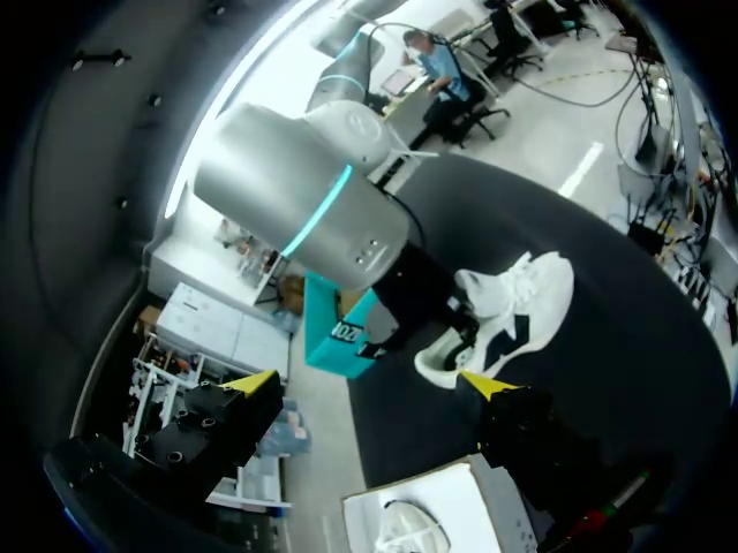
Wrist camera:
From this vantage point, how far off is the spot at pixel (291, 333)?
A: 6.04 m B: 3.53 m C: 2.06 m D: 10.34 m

B

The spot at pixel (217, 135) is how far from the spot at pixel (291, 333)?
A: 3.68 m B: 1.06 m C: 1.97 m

A

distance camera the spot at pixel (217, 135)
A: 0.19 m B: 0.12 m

B

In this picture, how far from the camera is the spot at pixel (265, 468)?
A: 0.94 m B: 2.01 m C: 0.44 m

B

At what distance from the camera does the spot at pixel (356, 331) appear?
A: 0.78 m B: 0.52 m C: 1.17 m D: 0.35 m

B

